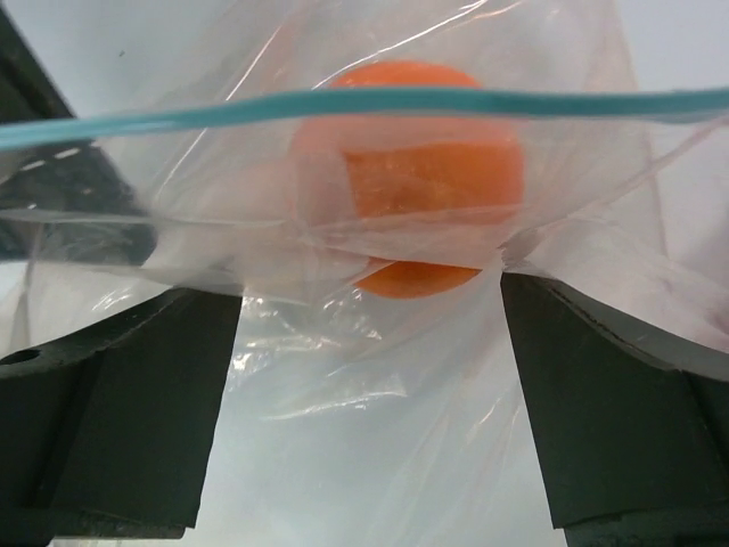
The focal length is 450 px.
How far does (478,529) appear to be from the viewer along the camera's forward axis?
20.0 cm

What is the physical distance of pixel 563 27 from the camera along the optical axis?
211 mm

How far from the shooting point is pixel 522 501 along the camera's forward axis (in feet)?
0.657

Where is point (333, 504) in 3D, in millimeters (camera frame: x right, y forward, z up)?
(-12, 200, -102)

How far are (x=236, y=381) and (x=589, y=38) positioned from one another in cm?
22.5

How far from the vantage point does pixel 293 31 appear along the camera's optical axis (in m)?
0.208

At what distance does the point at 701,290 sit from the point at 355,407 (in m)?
0.165

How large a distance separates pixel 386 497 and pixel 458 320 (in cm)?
8.5

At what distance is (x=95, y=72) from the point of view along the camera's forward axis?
20.5 cm

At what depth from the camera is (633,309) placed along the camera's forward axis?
192 millimetres

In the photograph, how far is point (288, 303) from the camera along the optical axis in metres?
0.193

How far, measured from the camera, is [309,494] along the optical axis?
0.200 m

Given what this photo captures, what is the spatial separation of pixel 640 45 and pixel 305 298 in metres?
0.194

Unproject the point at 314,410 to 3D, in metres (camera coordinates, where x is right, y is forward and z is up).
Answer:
(-0.020, 0.197, -0.060)

